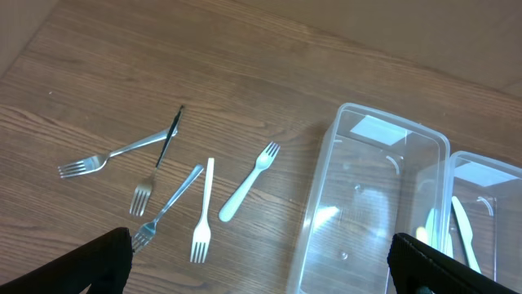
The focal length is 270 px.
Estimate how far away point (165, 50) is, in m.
0.52
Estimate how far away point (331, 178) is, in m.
0.48
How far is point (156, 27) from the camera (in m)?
0.54
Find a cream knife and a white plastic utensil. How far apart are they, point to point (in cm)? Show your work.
Cream knife: pixel (465, 225), depth ~ 47.3 cm
White plastic utensil: pixel (265, 159), depth ~ 47.0 cm
Offset in the image plane ~ 38.0 cm
Depth offset = 47.3 - 47.0 = 0.3 cm
Total distance = sqrt(offset in the image plane**2 + depth offset**2) = sqrt(38.0**2 + 0.3**2) = 38.0 cm
